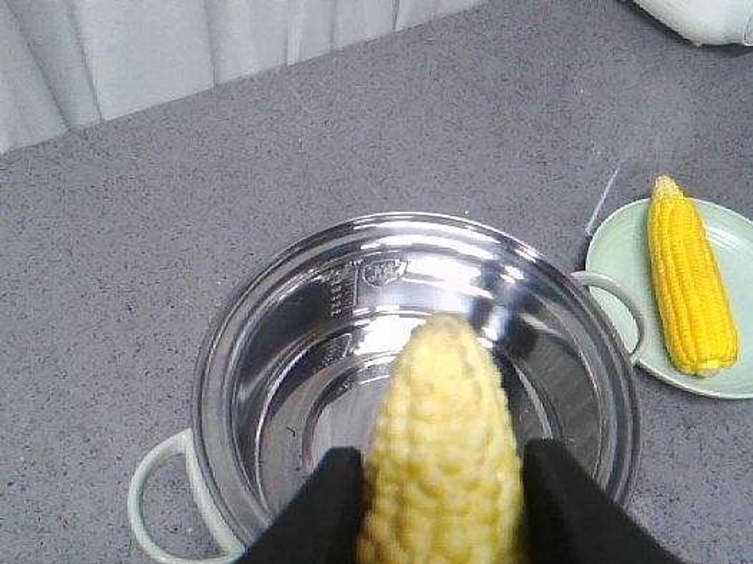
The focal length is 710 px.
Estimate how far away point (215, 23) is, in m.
0.63
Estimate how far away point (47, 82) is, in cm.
57.2
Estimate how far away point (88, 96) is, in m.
0.60
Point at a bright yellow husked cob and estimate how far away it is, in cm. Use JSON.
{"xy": [463, 475], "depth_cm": 10.1}
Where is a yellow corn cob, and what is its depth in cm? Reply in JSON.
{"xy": [702, 332], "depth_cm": 54.0}
